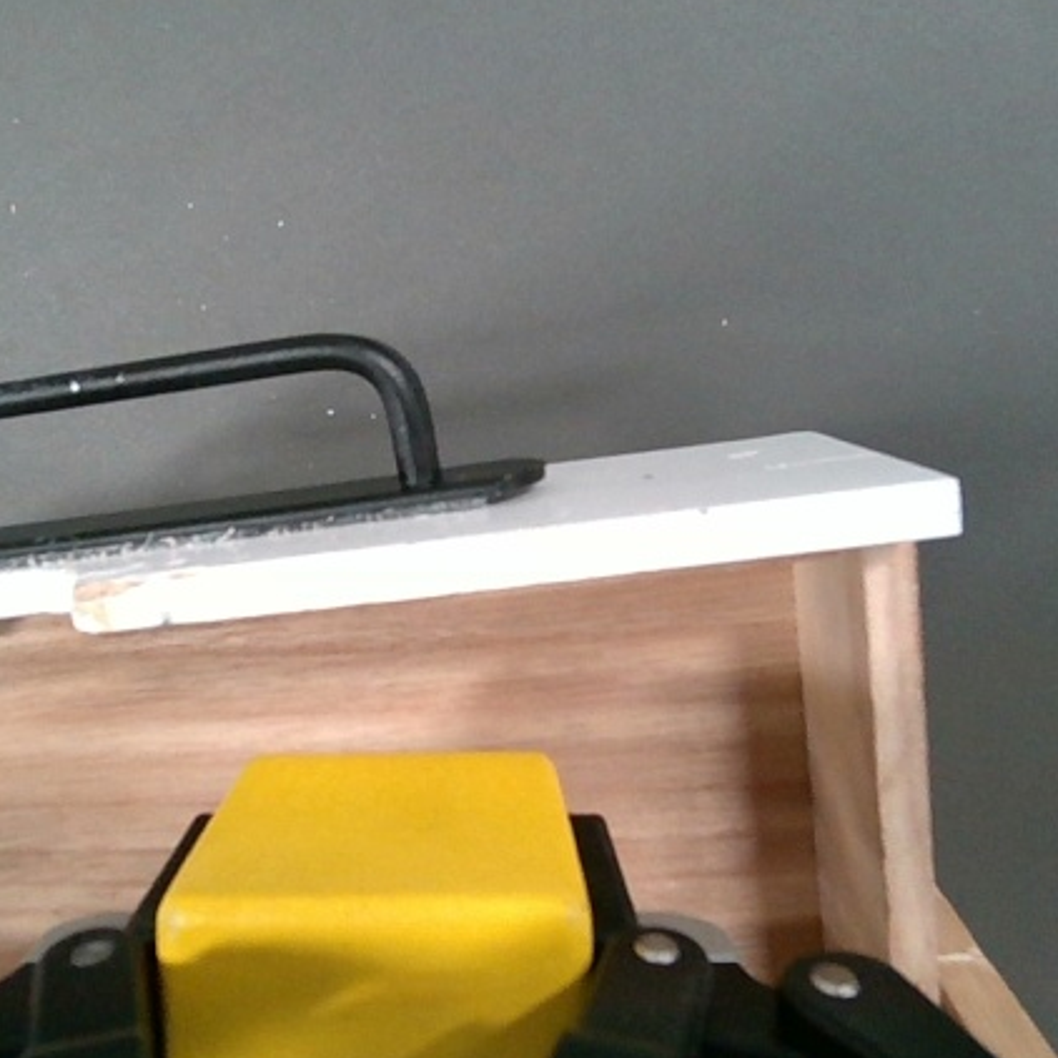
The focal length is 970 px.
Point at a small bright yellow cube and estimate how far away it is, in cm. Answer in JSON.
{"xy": [377, 918], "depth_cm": 10.5}
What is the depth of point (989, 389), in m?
0.316
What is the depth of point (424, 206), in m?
0.316
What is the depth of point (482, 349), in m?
0.324
